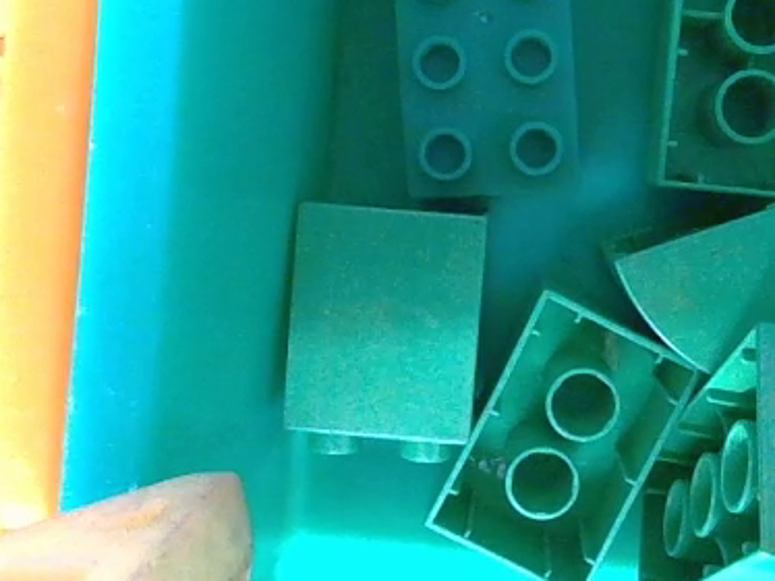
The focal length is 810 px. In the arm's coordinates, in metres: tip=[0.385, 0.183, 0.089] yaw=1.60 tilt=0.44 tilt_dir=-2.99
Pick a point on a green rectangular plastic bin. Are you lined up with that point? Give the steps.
Green rectangular plastic bin: at (185, 104)
Spot straight below the gripper: (531, 391)
Offset right in the image ≈ -0.037 m
Offset up in the image ≈ 0.047 m
Image right, in the arm's axes = (cos(yaw), sin(yaw)) = (cos(1.60), sin(1.60)) = (-0.029, 1.000)
Image up, in the arm's axes = (-sin(yaw), cos(yaw)) = (-1.000, -0.029)
Move = offset right × image right + offset up × image up = -0.037 × (-0.029, 1.000) + 0.047 × (-1.000, -0.029) = (-0.046, -0.038) m
New position = tip + move = (0.385, 0.183) + (-0.046, -0.038) = (0.339, 0.145) m
Length of the move = √((-0.046)² + (-0.038)²) = 0.060 m
Lined up (within 0.02 m)? 0.060 ≥ 0.02, so no
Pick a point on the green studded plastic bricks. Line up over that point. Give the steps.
Green studded plastic bricks: at (475, 21)
Spot straight below the gripper: (531, 391)
Offset right in the image ≈ -0.008 m
Offset up in the image ≈ 0.067 m
Image right, in the arm's axes = (cos(yaw), sin(yaw)) = (cos(1.60), sin(1.60)) = (-0.029, 1.000)
Image up, in the arm's axes = (-sin(yaw), cos(yaw)) = (-1.000, -0.029)
Move = offset right × image right + offset up × image up = -0.008 × (-0.029, 1.000) + 0.067 × (-1.000, -0.029) = (-0.067, -0.010) m
New position = tip + move = (0.385, 0.183) + (-0.067, -0.010) = (0.318, 0.173) m
Length of the move = √((-0.067)² + (-0.010)²) = 0.068 m
Already lined up (within 0.02 m)? 0.068 ≥ 0.02, so no
